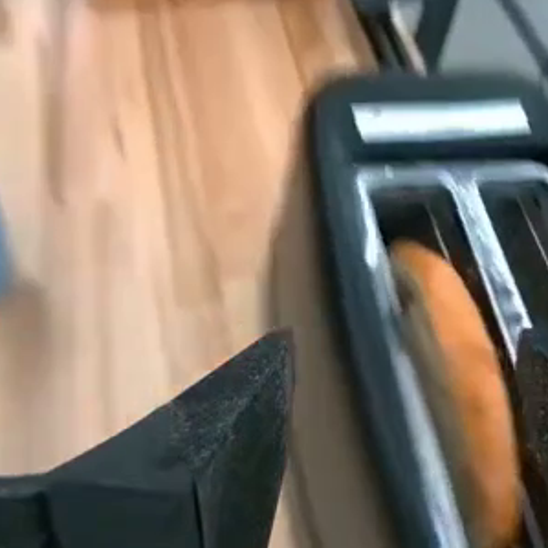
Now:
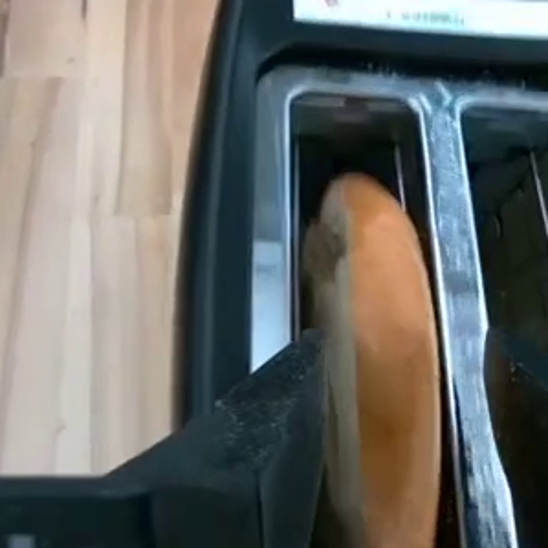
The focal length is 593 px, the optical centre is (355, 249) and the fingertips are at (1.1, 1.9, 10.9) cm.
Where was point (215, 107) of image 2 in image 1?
[325, 213]
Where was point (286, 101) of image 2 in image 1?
[368, 197]
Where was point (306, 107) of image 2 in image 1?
[379, 199]
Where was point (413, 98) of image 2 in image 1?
[445, 182]
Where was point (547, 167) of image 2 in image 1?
[535, 214]
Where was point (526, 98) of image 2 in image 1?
[516, 172]
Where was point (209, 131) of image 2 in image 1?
[327, 232]
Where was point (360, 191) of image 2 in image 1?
[412, 252]
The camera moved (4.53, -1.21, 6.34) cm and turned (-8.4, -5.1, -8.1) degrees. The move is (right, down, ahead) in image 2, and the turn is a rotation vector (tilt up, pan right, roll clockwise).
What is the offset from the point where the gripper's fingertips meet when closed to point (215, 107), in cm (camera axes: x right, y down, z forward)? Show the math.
Same point in image 1: (325, 213)
Lens distortion: small
With the camera's turn undone = (325, 213) rotated by (8.4, 5.1, 8.1) degrees = (389, 124)
Disparity in x = 389 - 215 = 174 px
Pixels from centre = 389 - 355 = 34 px
Depth = (focal length * move right - pixels from centre * move ahead) / disparity = (593 * 4.53 - 34 * 6.34) / 174 = (2686.29 - 215.56) / 174 = 2470.73 / 174 = 14.2 cm
Right of the camera = (x - centre x) * depth / focal length = (215 - 355) * 14.2 / 593 = -3.4 cm
Down from the camera = (y - centre y) * depth / focal length = (107 - 249) * 14.2 / 593 = -3.4 cm
From the fingertips = (right, down, depth) - fingertips = (-3.4, -3.4, 14.2) - (1.1, 1.9, 10.9) = (-4.5, -5.3, 3.3) cm
Is that point where the fingertips would close? no
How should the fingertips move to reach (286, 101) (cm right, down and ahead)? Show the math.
Same point in image 1: (368, 197)
Lens distortion: small
With the camera's turn undone = (368, 197) rotated by (8.4, 5.1, 8.1) degrees = (436, 113)
Disparity in x = 436 - 286 = 150 px
Pixels from centre = 436 - 355 = 81 px
Depth = (focal length * move right - pixels from centre * move ahead) / disparity = (593 * 4.53 - 81 * 6.34) / 150 = (2686.29 - 513.54) / 150 = 2172.75 / 150 = 14.5 cm
Right of the camera = (x - centre x) * depth / focal length = (286 - 355) * 14.5 / 593 = -1.7 cm
Down from the camera = (y - centre y) * depth / focal length = (101 - 249) * 14.5 / 593 = -3.6 cm
From the fingertips = (right, down, depth) - fingertips = (-1.7, -3.6, 14.5) - (1.1, 1.9, 10.9) = (-2.8, -5.5, 3.6) cm
Is that point where the fingertips would close? no
